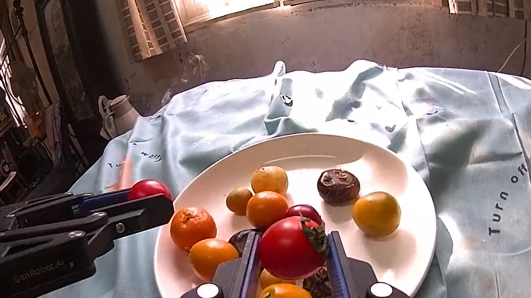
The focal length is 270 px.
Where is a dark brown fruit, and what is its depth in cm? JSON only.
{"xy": [339, 187], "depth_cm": 25.1}
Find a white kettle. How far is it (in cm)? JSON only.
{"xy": [120, 116], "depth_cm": 87.0}
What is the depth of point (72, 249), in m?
0.073
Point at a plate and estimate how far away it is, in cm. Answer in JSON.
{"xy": [399, 258], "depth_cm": 19.3}
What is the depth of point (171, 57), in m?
1.133
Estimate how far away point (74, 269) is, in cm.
7.3
